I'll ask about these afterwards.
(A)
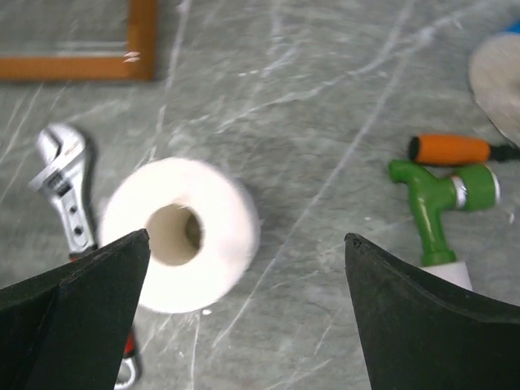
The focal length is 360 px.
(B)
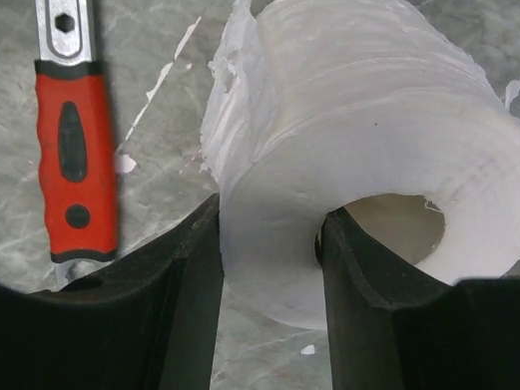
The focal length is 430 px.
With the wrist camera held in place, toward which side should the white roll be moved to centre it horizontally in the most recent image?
Left.
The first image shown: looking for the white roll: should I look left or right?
Left.
